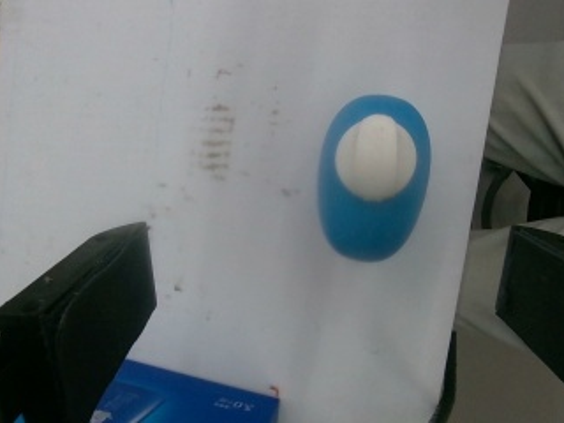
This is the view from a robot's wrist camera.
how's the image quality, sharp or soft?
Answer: It's a bit soft and grainy, with fine detail hard to make out.
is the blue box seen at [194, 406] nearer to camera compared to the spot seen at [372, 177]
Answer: No
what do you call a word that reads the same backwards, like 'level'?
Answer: It's called a palindrome.
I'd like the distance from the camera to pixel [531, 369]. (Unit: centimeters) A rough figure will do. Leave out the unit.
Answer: 91
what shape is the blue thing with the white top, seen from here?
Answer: It's a rounded oval, a bit like an egg.
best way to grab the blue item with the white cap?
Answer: Gently, across its narrower sides
